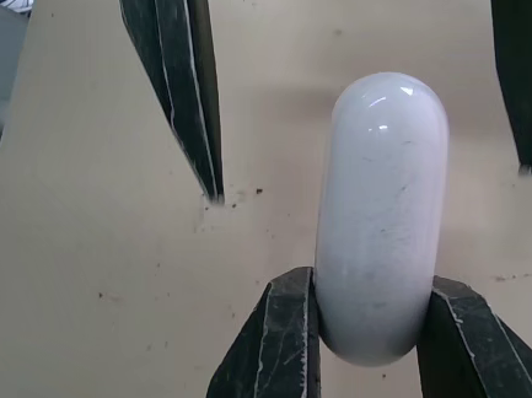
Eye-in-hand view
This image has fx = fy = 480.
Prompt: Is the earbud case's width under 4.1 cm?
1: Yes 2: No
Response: 1

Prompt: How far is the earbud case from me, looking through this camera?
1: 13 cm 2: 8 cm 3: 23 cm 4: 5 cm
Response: 2

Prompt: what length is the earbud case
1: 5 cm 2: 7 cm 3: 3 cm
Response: 1

